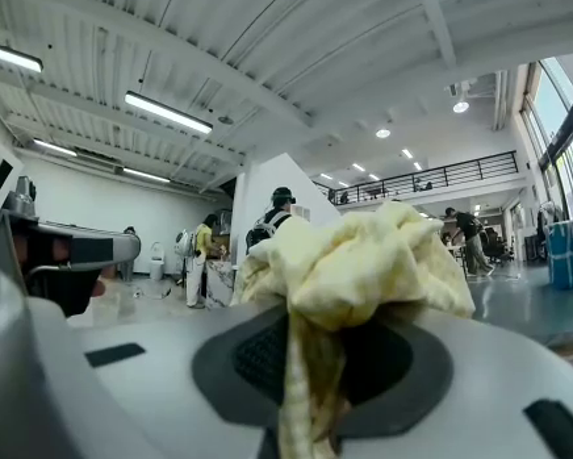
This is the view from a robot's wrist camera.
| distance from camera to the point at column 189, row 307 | 3.56 metres |
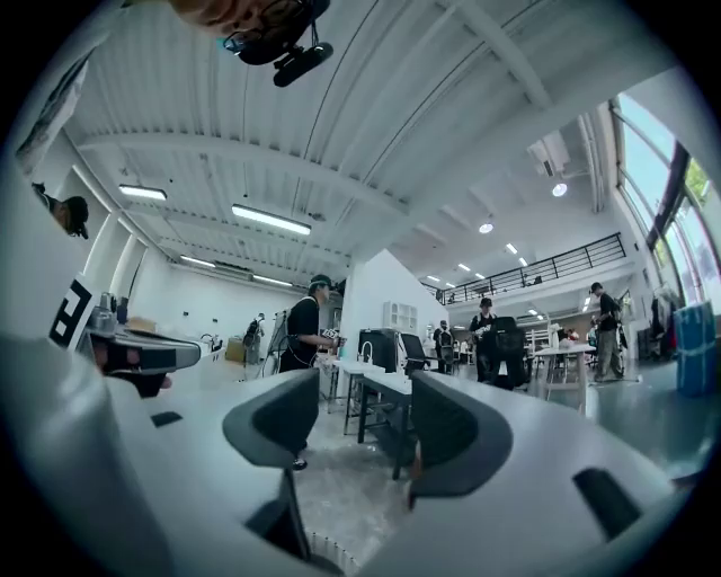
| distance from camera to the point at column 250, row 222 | 2.77 metres |
